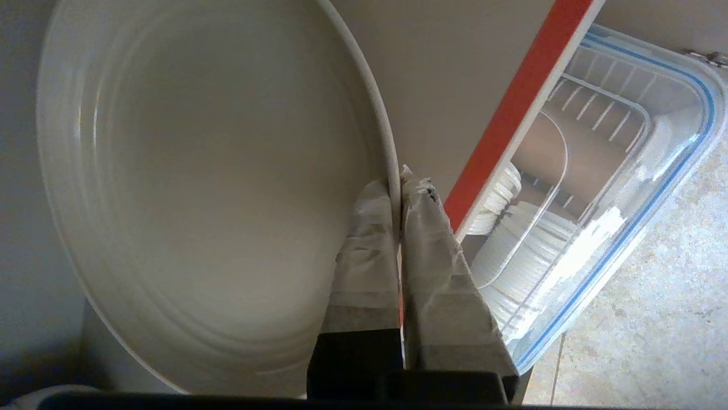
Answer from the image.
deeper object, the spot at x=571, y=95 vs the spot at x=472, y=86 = spot at x=571, y=95
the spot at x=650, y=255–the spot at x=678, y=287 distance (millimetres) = 52
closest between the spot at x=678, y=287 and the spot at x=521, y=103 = spot at x=521, y=103
